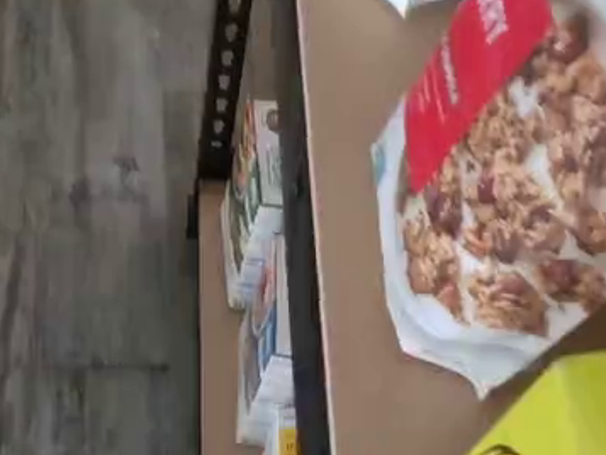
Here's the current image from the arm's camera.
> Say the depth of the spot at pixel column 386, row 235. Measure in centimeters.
37.2 cm.
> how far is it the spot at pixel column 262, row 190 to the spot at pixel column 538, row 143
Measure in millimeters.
668 mm.
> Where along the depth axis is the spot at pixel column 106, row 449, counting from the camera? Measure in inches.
42.7 in.
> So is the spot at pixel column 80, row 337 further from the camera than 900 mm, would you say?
Yes.
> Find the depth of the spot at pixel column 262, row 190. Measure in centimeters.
94.9 cm.
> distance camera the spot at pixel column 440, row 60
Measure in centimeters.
34.8 cm.
